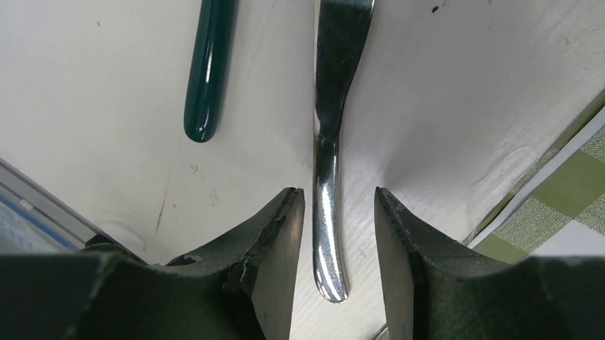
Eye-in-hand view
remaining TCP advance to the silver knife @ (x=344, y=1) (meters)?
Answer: Approximately 0.041 m.
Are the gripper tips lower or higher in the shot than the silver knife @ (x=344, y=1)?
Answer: Lower.
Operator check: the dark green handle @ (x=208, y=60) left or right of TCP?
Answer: Left.
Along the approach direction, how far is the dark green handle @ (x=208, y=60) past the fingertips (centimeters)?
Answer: Approximately 4.5 cm.
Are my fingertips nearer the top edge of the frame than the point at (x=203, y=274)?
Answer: Yes.
